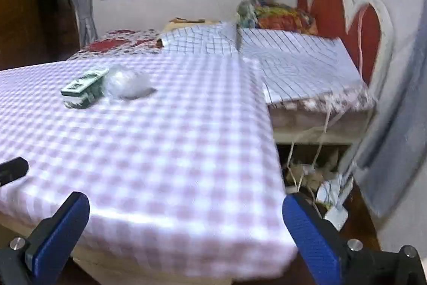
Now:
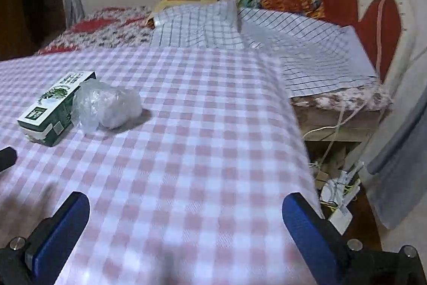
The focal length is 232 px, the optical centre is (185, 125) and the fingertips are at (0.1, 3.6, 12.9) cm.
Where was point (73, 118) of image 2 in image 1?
[103, 90]
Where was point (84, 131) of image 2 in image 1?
[109, 99]
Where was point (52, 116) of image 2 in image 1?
[87, 89]
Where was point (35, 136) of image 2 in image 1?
[73, 101]
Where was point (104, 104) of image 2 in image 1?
[126, 79]
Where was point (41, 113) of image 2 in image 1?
[78, 86]
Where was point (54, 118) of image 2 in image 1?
[88, 91]
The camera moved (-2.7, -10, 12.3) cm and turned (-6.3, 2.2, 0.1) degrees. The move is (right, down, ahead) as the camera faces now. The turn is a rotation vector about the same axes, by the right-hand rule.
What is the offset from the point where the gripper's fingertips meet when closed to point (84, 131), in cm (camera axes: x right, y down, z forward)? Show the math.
Match in image 1: (109, 99)
Lens distortion: small
Corrected for the turn = (109, 99) rotated by (6.3, -2.2, -0.1) degrees = (97, 72)
Shift in y = 72 − 131 = -59 px
Pixels from centre = 72 − 125 = -53 px
Depth = (focal length × move down − pixels from centre × move ahead) ÷ shift = (232 × (-10) − (-53) × 12.3) ÷ (-59) = (-2320 − (-651.9)) ÷ (-59) = -1668.1 ÷ (-59) = 28.3 cm
Right of the camera ≈ -13.3 cm
Down from the camera ≈ 0.7 cm
From the fingertips = (right, down, depth) − fingertips = (-13.3, 0.7, 28.3) − (0.1, 3.6, 12.9) = (-13.4, -2.9, 15.4) cm
Would closing now pinch that exact spot? no
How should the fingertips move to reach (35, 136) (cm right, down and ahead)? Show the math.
Match in image 1: (73, 101)
Lens distortion: too large to triangulate
Estimated depth ≈ 25.2 cm
Right of the camera ≈ -19.2 cm
Down from the camera ≈ 1.4 cm
From the fingertips = (right, down, depth) − fingertips = (-19.2, 1.4, 25.2) − (0.1, 3.6, 12.9) = (-19.3, -2.2, 12.3) cm
Would closing now pinch that exact spot? no
